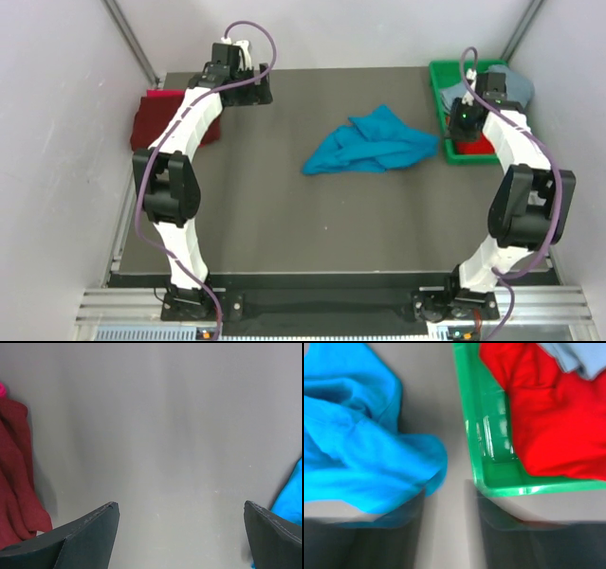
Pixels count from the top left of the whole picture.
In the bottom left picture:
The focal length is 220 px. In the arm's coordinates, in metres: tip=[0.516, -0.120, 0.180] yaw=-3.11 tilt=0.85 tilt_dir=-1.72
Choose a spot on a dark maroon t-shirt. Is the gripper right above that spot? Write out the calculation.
Dark maroon t-shirt: pixel (13, 483)
Going straight down, the gripper lands at: (158, 488)
Error right in the picture ≈ -0.155 m
Error up in the picture ≈ 0.012 m
Picture right, in the arm's axes = (cos(yaw), sin(yaw)) = (cos(-3.11), sin(-3.11)) = (-1.000, -0.032)
Picture up, in the arm's axes = (-sin(yaw), cos(yaw)) = (0.032, -1.000)
Move = error right × picture right + error up × picture up = -0.155 × (-1.000, -0.032) + 0.012 × (0.032, -1.000) = (0.155, -0.007) m
Goal = tip + move = (0.516, -0.120) + (0.155, -0.007) = (0.671, -0.127) m
Distance to move = √(0.155² + (-0.007)²) = 0.155 m
Lined up (within 0.02 m)? 0.155 ≥ 0.02, so no
